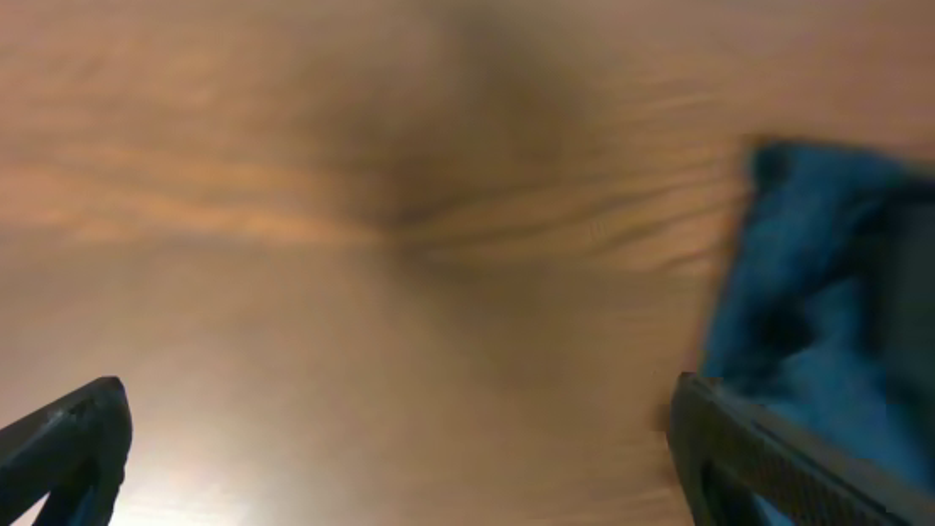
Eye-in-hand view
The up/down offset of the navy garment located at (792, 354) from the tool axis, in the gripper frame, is 10.9 centimetres down.
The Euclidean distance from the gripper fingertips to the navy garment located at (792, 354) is 27.9 centimetres.
